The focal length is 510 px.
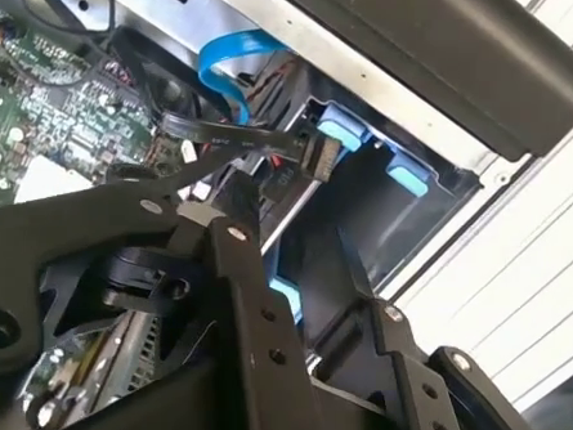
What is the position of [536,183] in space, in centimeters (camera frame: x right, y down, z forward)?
(17.5, -2.2, 36.2)

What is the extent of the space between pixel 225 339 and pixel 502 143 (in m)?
0.13

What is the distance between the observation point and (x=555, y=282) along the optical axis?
15.64 inches

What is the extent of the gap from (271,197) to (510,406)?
0.404 feet

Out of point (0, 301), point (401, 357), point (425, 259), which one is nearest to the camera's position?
point (0, 301)

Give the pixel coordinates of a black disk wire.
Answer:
(316, 149)

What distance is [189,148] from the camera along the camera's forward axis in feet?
0.93

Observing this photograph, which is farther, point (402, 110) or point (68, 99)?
point (68, 99)

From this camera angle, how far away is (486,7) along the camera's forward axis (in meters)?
0.16

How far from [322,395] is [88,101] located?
28.3cm

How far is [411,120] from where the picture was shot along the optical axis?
0.559ft

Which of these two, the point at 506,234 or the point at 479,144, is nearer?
the point at 479,144

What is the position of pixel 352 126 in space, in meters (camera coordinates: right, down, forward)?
(0.023, -0.031, 0.184)

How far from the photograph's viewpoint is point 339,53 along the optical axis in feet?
0.53

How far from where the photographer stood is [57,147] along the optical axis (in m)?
0.33

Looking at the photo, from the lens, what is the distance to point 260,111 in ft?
0.77

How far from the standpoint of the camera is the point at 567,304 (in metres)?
0.41

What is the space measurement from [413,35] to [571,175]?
256 mm
